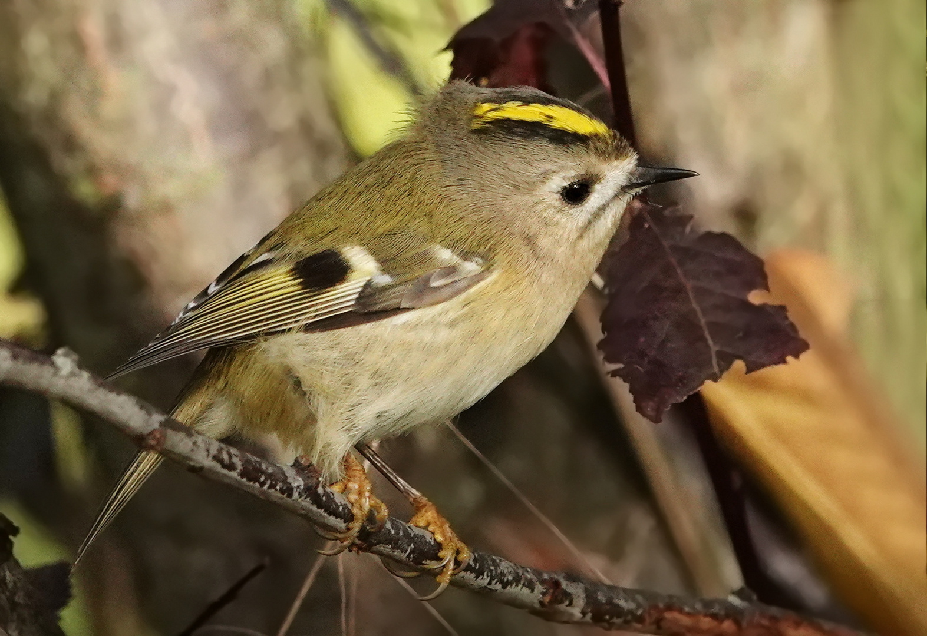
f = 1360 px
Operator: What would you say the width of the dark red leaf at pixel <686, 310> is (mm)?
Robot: 25 millimeters
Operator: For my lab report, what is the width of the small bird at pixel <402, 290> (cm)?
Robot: 4.7 centimeters
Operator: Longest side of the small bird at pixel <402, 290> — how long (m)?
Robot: 0.083 meters
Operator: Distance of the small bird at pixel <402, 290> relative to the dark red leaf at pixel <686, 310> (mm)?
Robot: 39 millimeters
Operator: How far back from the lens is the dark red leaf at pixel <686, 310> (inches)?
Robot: 6.9 inches
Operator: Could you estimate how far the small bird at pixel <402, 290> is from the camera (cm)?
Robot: 16.1 centimeters
